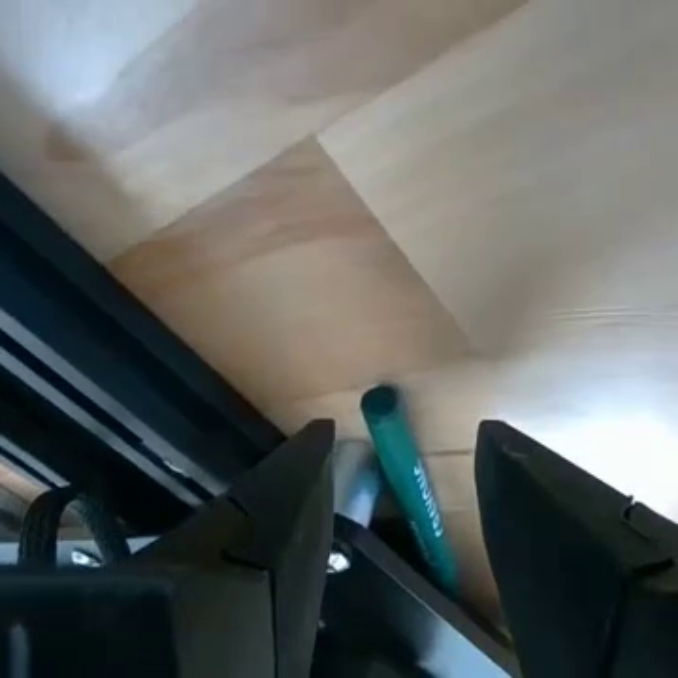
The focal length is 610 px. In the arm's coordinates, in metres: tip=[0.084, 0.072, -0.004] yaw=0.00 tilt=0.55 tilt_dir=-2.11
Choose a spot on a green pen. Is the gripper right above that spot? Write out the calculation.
Green pen: pixel (405, 494)
Where the gripper would land: (420, 418)
Gap right in the image ≈ -0.001 m
Gap up in the image ≈ -0.022 m
Image right, in the arm's axes = (cos(yaw), sin(yaw)) = (cos(0.00), sin(0.00)) = (1.000, 0.000)
Image up, in the arm's axes = (-sin(yaw), cos(yaw)) = (0.000, 1.000)
Move = gap right · image right + gap up · image up = -0.001 · (1.000, 0.000) + (-0.022) · (0.000, 1.000) = (-0.001, -0.022) m
New position = tip + move = (0.084, 0.072) + (-0.001, -0.022) = (0.083, 0.050) m
Distance to move = √((-0.001)² + (-0.022)²) = 0.022 m
Lined up (within 0.02 m)? 0.022 ≥ 0.02, so no
